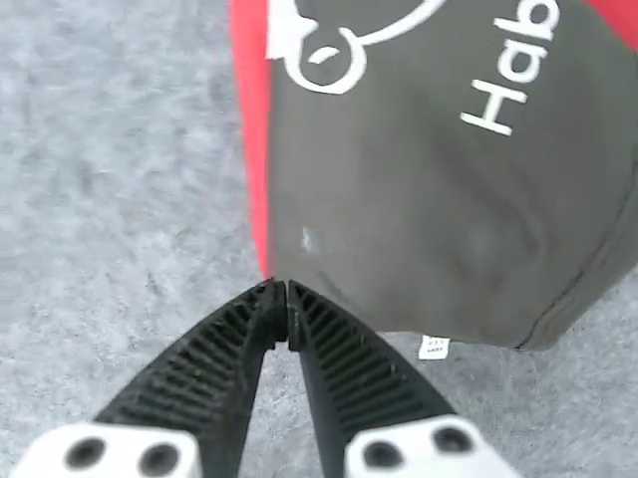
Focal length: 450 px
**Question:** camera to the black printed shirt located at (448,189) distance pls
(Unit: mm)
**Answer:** roughly 181 mm

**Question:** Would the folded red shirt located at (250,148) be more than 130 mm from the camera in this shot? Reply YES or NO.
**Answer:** YES

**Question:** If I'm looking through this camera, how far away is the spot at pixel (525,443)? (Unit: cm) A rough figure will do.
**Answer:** roughly 27 cm

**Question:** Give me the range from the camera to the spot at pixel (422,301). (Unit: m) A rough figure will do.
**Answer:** roughly 0.20 m

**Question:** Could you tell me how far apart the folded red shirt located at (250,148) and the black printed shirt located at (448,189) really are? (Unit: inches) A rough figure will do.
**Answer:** roughly 4 in

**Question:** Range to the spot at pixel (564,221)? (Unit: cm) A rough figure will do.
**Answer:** roughly 18 cm

